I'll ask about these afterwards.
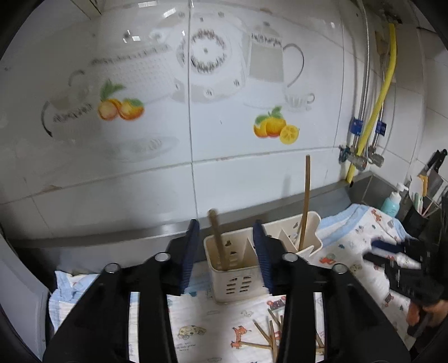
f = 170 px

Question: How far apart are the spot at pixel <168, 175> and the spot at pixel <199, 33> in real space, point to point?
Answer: Approx. 0.214 meters.

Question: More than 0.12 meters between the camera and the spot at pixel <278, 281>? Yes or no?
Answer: No.

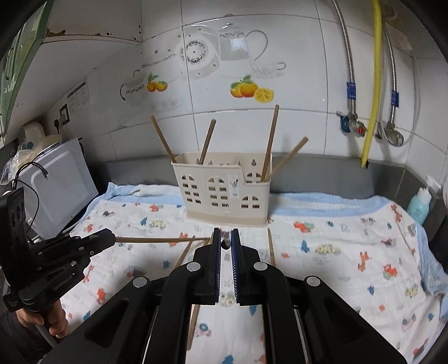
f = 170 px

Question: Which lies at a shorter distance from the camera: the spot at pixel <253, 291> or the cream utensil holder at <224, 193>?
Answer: The spot at pixel <253, 291>.

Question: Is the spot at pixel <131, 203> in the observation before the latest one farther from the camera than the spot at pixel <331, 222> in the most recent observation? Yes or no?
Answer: No.

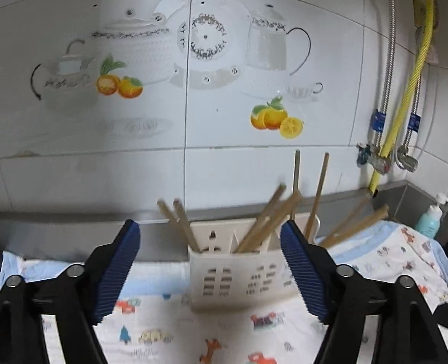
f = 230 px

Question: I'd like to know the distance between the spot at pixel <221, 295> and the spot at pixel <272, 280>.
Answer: Approx. 0.077 meters.

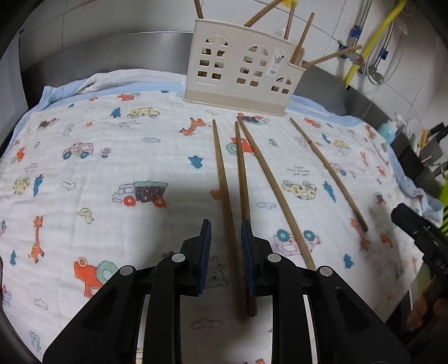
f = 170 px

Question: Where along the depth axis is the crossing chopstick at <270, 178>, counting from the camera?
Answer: Approx. 0.192 meters.

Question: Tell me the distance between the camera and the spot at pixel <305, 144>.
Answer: Approx. 0.263 meters.

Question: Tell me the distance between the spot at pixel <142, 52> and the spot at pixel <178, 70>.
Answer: Approx. 0.091 meters.

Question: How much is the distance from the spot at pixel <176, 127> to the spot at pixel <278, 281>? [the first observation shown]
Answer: Approx. 0.217 meters.

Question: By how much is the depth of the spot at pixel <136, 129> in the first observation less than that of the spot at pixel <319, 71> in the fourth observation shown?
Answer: 0.138 meters.

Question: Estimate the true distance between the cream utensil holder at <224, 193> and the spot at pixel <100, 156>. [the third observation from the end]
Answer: Approx. 0.553 meters.

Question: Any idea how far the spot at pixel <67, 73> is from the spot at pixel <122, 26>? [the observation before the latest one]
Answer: Approx. 0.100 meters.

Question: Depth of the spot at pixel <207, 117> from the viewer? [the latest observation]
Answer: Approx. 0.243 meters.

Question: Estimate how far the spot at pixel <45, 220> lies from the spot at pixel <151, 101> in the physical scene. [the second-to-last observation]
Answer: Approx. 0.271 meters.

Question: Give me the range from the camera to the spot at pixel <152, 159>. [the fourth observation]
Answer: Approx. 0.173 meters.

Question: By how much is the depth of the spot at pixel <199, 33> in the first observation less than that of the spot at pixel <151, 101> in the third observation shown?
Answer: 0.134 meters.

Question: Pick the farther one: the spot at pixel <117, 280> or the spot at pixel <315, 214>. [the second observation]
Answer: The spot at pixel <315, 214>.

